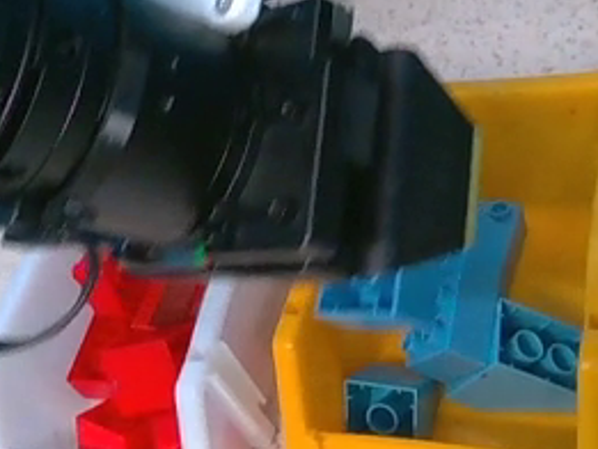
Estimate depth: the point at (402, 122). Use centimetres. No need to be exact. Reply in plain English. Seen from the camera, the point at (402, 122) lies at a depth of 22 cm.
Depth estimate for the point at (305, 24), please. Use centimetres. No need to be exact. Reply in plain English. In camera coordinates, the point at (305, 24) has a depth of 21 cm.
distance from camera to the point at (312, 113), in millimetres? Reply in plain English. Looking through the camera, the point at (312, 113) is about 202 mm away.
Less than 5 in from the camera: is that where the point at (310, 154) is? Nope.
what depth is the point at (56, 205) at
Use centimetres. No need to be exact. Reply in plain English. In camera coordinates, the point at (56, 205) has a depth of 19 cm.
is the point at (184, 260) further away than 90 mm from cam Yep.
